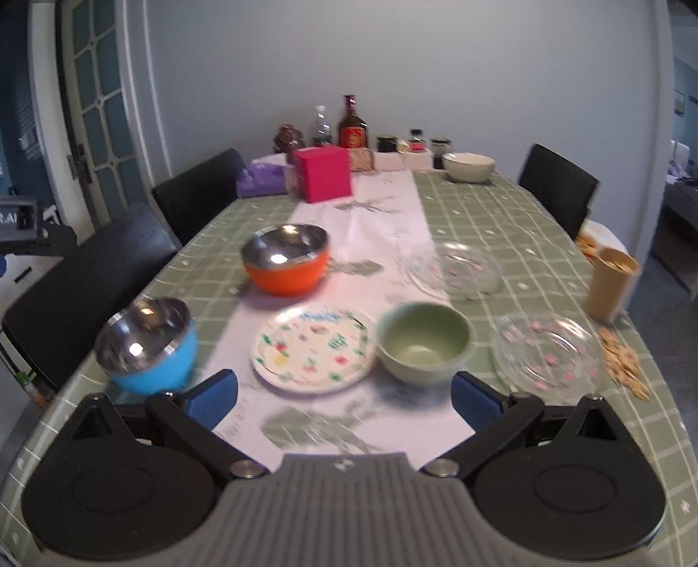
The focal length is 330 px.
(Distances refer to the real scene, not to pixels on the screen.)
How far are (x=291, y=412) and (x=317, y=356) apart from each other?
0.249 feet

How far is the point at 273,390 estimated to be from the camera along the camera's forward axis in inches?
12.74

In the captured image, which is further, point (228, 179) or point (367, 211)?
point (228, 179)

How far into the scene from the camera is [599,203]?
1.029 m

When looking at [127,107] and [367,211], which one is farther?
[127,107]

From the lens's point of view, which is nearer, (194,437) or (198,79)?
(194,437)

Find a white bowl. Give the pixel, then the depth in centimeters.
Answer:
(468, 167), 79.4 centimeters

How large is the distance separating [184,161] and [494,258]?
1.182m

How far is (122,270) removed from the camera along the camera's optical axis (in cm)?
51.9

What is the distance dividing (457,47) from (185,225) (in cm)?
97.3

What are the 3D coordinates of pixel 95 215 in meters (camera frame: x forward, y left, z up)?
(1.518, 1.504, 0.420)

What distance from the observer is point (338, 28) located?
2.745 ft

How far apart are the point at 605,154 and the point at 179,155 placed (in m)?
1.670

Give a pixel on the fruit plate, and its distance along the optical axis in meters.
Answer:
(313,348), 0.366 meters

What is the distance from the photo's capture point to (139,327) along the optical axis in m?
0.339

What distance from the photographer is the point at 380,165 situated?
0.992 m

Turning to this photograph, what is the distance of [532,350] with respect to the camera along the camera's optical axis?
1.104 ft

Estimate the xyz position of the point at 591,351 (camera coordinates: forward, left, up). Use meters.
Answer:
(0.315, -0.293, -0.080)

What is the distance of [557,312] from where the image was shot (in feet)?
1.263
